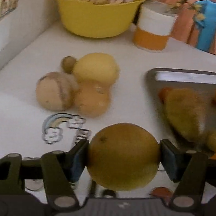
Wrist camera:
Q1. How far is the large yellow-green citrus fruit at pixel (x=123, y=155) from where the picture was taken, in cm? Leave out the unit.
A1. 11.0

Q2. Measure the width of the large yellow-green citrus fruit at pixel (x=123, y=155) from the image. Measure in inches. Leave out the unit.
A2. 1.7

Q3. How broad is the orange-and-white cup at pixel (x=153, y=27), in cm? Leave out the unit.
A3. 7.7

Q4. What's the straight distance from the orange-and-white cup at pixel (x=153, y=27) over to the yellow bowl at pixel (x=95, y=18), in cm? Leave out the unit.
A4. 12.4

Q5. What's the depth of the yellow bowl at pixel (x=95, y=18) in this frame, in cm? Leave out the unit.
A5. 36.9

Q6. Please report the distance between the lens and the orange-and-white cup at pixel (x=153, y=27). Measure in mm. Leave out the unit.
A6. 407

